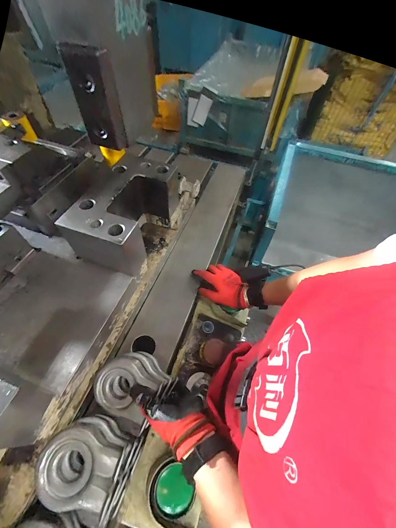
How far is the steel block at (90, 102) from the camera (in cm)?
26.5
